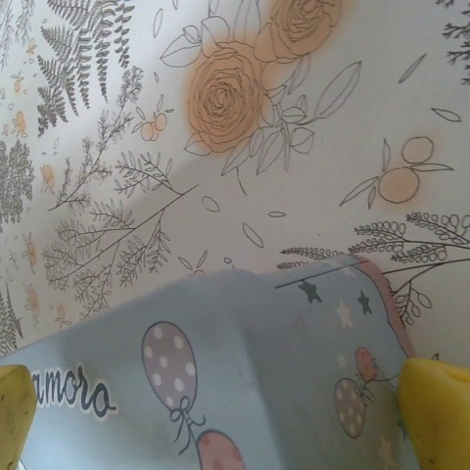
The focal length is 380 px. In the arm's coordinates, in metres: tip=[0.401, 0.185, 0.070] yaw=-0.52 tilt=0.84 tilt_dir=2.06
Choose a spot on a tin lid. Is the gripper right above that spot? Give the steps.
Tin lid: pixel (227, 361)
Spot straight below the gripper: (215, 380)
Offset right in the picture: about 0.022 m
Offset up in the picture: about 0.015 m
Picture right, in the arm's axes = (cos(yaw), sin(yaw)) = (cos(-0.52), sin(-0.52)) = (0.868, -0.497)
Picture up, in the arm's axes = (-sin(yaw), cos(yaw)) = (0.497, 0.868)
Move = offset right * picture right + offset up * picture up = 0.022 * (0.868, -0.497) + 0.015 * (0.497, 0.868) = (0.027, 0.002) m
New position = tip + move = (0.401, 0.185) + (0.027, 0.002) = (0.428, 0.187) m
Distance to move = sqrt(0.027^2 + 0.002^2) = 0.027 m
Lined up (within 0.02 m)? 0.027 >= 0.02, so no
